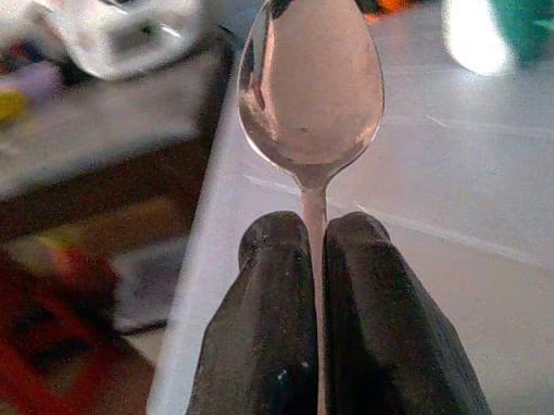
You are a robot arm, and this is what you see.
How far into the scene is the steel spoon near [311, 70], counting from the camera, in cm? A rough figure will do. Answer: 12
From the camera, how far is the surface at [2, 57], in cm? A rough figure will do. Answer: 107
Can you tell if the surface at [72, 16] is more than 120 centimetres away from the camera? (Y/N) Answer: N
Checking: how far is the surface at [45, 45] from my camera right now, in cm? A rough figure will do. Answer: 108
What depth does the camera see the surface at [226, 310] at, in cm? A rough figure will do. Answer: 7
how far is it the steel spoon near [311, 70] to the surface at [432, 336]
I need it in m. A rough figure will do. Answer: 0.08
